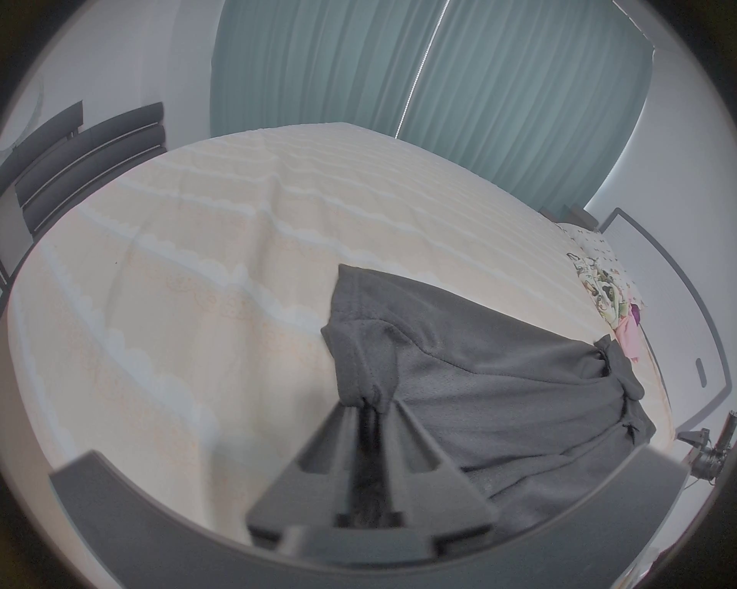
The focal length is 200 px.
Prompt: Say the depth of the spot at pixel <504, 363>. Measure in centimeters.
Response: Looks like 13.1 centimeters.

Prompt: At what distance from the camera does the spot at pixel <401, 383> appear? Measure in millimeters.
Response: Its depth is about 102 millimeters.

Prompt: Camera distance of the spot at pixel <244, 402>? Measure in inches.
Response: 3.1 inches or so.

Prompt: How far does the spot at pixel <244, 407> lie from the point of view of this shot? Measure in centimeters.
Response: Close to 7.7 centimeters.

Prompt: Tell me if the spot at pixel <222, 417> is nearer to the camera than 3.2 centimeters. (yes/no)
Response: no

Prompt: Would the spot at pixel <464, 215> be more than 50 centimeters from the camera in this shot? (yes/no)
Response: no

